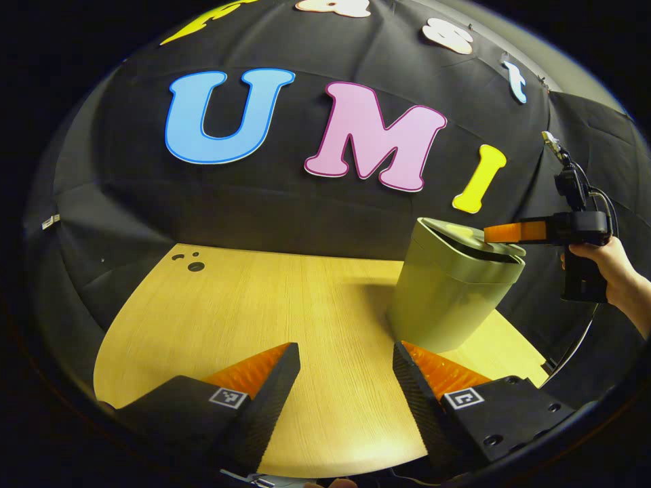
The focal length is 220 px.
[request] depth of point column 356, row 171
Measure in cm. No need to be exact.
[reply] Its depth is about 57 cm.
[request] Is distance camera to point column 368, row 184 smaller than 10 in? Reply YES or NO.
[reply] NO
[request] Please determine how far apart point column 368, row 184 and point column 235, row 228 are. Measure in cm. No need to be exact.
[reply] Best guess: 44 cm.
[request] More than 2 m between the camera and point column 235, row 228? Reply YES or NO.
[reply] NO
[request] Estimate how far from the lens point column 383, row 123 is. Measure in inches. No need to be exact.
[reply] Approximately 19 in.
